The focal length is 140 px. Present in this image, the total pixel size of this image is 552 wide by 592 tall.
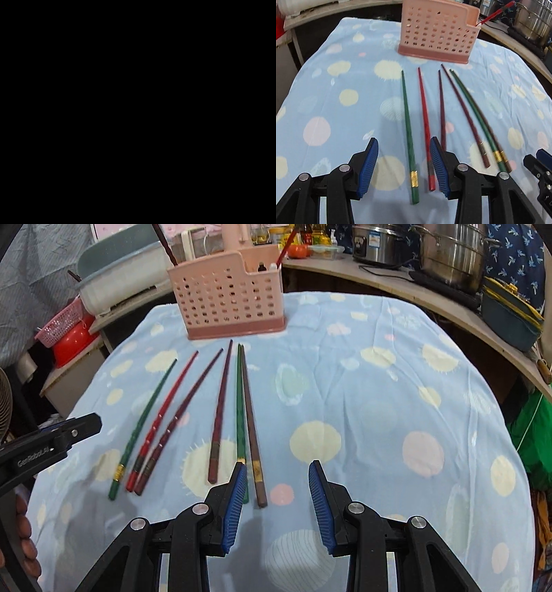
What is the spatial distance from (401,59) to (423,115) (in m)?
0.156

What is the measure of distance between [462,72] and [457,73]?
0.015 m

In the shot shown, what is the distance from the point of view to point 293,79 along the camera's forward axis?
0.503 meters

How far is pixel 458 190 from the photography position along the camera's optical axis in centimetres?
6.7

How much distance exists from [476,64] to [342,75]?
1.085 feet

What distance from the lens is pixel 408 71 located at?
28.9 centimetres

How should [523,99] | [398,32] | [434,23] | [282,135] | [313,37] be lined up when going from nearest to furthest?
[282,135] < [434,23] < [523,99] < [398,32] < [313,37]

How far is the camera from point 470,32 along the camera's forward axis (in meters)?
0.276

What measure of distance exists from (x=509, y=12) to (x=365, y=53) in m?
1.253

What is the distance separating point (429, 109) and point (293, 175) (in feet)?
0.755

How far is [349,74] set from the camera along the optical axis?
0.258 m

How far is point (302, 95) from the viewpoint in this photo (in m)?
0.207

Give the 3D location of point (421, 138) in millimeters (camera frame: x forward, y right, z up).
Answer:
(202, 11, -38)

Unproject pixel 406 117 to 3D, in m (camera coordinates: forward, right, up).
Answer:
(0.219, -0.011, -0.009)

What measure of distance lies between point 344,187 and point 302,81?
27.3cm

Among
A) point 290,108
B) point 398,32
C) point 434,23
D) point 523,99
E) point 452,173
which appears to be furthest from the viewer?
point 398,32

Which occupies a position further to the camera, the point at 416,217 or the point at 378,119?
the point at 378,119

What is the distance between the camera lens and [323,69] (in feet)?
0.832

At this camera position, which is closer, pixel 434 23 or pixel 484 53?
pixel 434 23

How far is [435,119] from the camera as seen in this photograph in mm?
226

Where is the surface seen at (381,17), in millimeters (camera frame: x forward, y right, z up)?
(707, -186, 562)

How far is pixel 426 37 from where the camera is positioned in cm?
29.2
